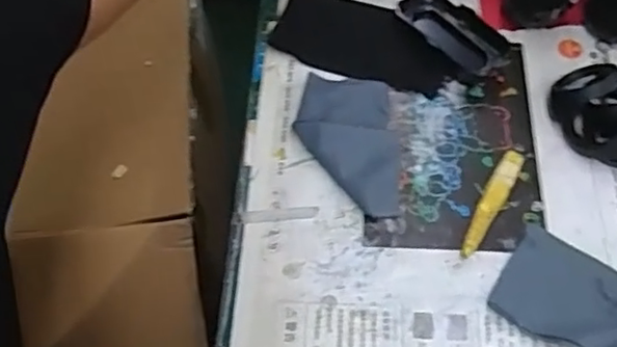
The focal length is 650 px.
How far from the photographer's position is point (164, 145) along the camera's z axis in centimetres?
71.7

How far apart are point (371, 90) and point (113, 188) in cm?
31.8

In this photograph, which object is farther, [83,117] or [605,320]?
[83,117]

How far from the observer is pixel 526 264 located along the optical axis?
503mm

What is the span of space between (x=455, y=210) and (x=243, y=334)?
0.645ft

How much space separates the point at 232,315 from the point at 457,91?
281 millimetres

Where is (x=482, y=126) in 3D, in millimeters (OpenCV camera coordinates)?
(152, -41, 572)

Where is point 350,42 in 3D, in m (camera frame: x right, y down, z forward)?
(0.040, -0.124, 0.618)

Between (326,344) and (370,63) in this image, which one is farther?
(370,63)

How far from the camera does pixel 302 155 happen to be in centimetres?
56.5

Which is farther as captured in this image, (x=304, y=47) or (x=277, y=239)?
(x=304, y=47)

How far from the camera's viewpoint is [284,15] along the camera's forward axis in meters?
0.644

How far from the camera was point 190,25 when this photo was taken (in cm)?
69.6

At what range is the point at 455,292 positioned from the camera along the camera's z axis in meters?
0.498

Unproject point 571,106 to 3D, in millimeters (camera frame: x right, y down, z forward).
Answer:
(224, -57, 557)

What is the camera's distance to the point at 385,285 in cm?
50.3

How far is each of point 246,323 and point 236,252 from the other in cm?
6.1

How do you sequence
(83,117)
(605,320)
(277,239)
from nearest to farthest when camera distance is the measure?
(605,320), (277,239), (83,117)

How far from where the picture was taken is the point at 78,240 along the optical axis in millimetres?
601

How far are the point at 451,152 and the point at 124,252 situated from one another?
0.310 meters

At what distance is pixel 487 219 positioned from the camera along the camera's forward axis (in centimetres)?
52.2

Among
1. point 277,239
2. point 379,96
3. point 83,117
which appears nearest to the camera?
point 277,239

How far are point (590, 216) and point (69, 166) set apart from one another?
1.785ft
